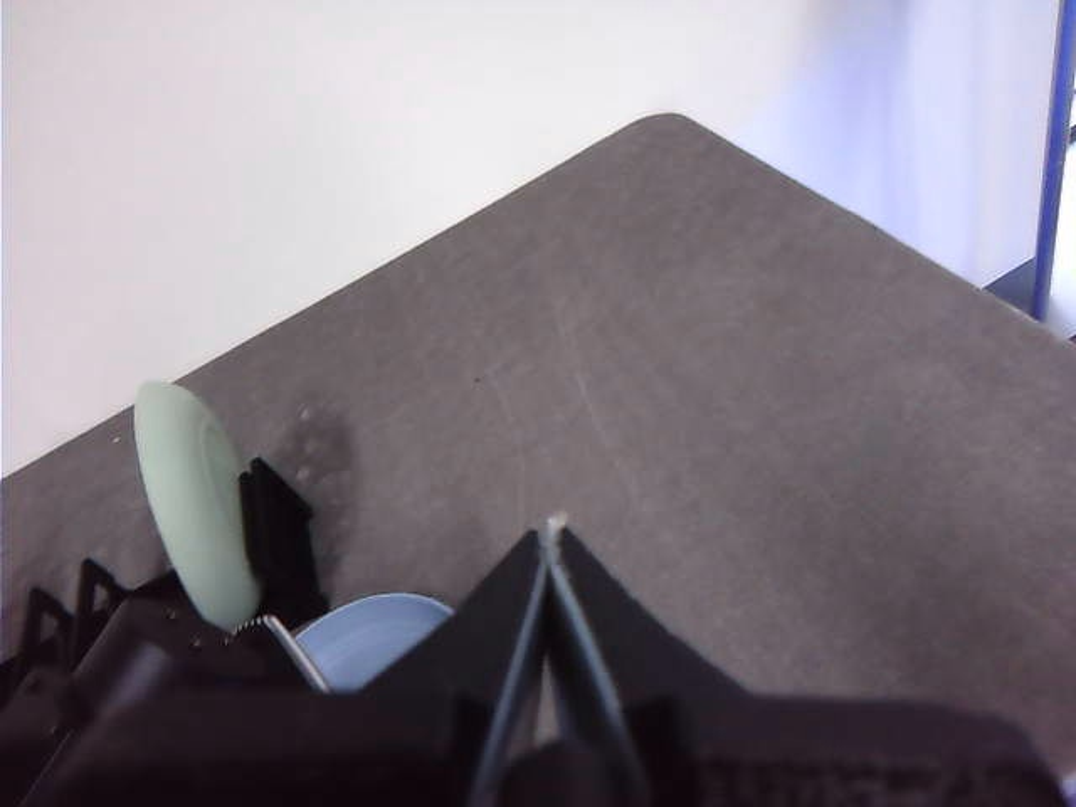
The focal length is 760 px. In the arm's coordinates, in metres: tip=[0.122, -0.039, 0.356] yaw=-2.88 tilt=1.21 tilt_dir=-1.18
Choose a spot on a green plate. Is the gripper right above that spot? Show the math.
Green plate: at (195, 506)
Going straight down, the gripper lands: below the picture
Gap right in the picture ≈ -0.296 m
Gap up in the picture ≈ 0.225 m
Picture right, in the arm's axes = (cos(yaw), sin(yaw)) = (cos(-2.88), sin(-2.88)) = (-0.966, -0.259)
Picture up, in the arm's axes = (-sin(yaw), cos(yaw)) = (0.259, -0.966)
Move = gap right × picture right + gap up × picture up = -0.296 × (-0.966, -0.259) + 0.225 × (0.259, -0.966) = (0.344, -0.141) m
Target = tip + move = (0.122, -0.039) + (0.344, -0.141) = (0.466, -0.180) m
Length of the move = √(0.344² + (-0.141)²) = 0.372 m
Lined up (within 0.02 m)? 0.372 ≥ 0.02, so no
